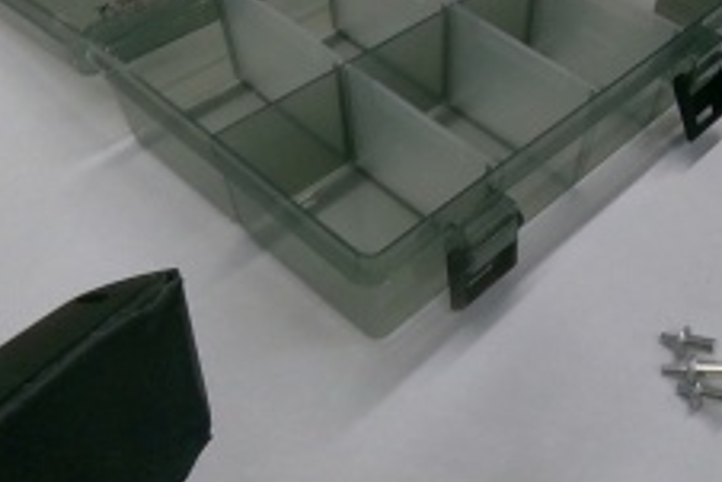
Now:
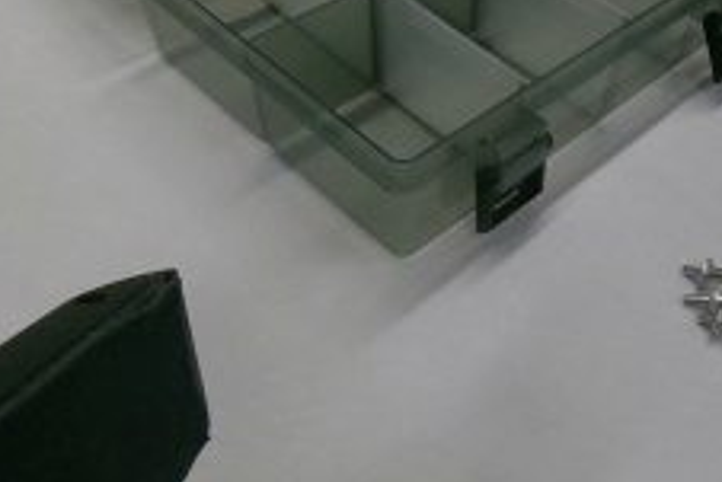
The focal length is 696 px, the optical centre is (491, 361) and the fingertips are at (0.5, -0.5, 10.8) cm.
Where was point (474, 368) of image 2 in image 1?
[452, 452]
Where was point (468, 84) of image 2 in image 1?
[437, 163]
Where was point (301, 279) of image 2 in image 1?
[277, 365]
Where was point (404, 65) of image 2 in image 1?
[374, 142]
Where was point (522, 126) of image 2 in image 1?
[490, 208]
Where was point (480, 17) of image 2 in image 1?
[452, 86]
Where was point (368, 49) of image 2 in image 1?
[340, 126]
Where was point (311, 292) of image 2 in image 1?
[286, 378]
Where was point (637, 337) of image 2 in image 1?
[616, 411]
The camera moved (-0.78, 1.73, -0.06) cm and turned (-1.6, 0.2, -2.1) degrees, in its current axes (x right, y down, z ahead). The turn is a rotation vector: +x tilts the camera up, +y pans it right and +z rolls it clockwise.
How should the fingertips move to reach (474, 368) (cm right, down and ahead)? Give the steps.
In image 1: (452, 452)
Lens distortion: small
With the camera's turn undone = (452, 452) rotated by (1.6, -0.2, 2.1) degrees = (447, 431)
Parallax in y = 431 − 368 = 63 px
Pixels from centre = 431 − 361 = 70 px
Depth = (focal length × move down − pixels from centre × move ahead) ÷ parallax = (696 × 1.73 − 70 × (-0.06)) ÷ 63 = (1204.08 − (-4.2)) ÷ 63 = 1208.28 ÷ 63 = 19.2 cm
Right of the camera = (x − centre x) × depth ÷ focal length = (474 − 491) × 19.2 ÷ 696 = -0.5 cm
Down from the camera = (y − centre y) × depth ÷ focal length = (368 − 361) × 19.2 ÷ 696 = 0.2 cm
From the fingertips = (right, down, depth) − fingertips = (-0.5, 0.2, 19.2) − (0.5, -0.5, 10.8) = (-1.0, 0.7, 8.4) cm
Between the fingers? no
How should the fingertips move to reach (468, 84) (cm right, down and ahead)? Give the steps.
In image 1: (437, 163)
Lens distortion: small
With the camera's turn undone = (437, 163) rotated by (1.6, -0.2, 2.1) degrees = (442, 140)
Parallax in y = 140 − 84 = 56 px
Pixels from centre = 140 − 361 = -221 px
Depth = (focal length × move down − pixels from centre × move ahead) ÷ parallax = (696 × 1.73 − (-221) × (-0.06)) ÷ 56 = (1204.08 − 13.26) ÷ 56 = 1190.82 ÷ 56 = 21.3 cm
Right of the camera = (x − centre x) × depth ÷ focal length = (468 − 491) × 21.3 ÷ 696 = -0.7 cm
Down from the camera = (y − centre y) × depth ÷ focal length = (84 − 361) × 21.3 ÷ 696 = -8.5 cm
From the fingertips = (right, down, depth) − fingertips = (-0.7, -8.5, 21.3) − (0.5, -0.5, 10.8) = (-1.2, -8.0, 10.5) cm
Between the fingers? no
